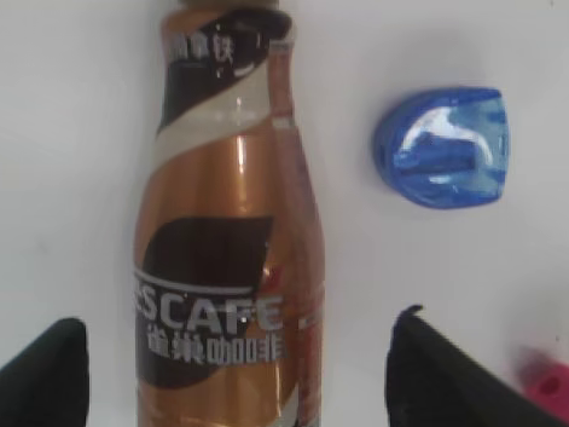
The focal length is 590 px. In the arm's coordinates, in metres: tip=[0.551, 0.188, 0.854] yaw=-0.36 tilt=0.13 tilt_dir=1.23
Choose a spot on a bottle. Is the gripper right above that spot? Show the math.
Bottle: pixel (228, 252)
Spot straight below the gripper: (237, 294)
Error right in the picture: about -0.002 m
Error up in the picture: about 0.011 m
Picture right, in the arm's axes = (cos(yaw), sin(yaw)) = (cos(-0.36), sin(-0.36)) = (0.936, -0.352)
Picture up, in the arm's axes = (-sin(yaw), cos(yaw)) = (0.352, 0.936)
Move = error right * picture right + error up * picture up = -0.002 * (0.936, -0.352) + 0.011 * (0.352, 0.936) = (0.002, 0.011) m
Target = tip + move = (0.551, 0.188) + (0.002, 0.011) = (0.553, 0.199) m
Distance to move = sqrt(0.002^2 + 0.011^2) = 0.011 m
Lined up (within 0.02 m)? 0.011 < 0.02, so yes
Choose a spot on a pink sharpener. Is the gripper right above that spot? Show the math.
Pink sharpener: pixel (561, 391)
Spot straight below the gripper: (237, 294)
Error right in the picture: about 0.109 m
Error up in the picture: about -0.048 m
Picture right, in the arm's axes = (cos(yaw), sin(yaw)) = (cos(-0.36), sin(-0.36)) = (0.936, -0.352)
Picture up, in the arm's axes = (-sin(yaw), cos(yaw)) = (0.352, 0.936)
Move = error right * picture right + error up * picture up = 0.109 * (0.936, -0.352) + (-0.048) * (0.352, 0.936) = (0.085, -0.083) m
Target = tip + move = (0.551, 0.188) + (0.085, -0.083) = (0.636, 0.105) m
Distance to move = sqrt(0.085^2 + (-0.083)^2) = 0.119 m
Lined up (within 0.02 m)? 0.119 >= 0.02, so no
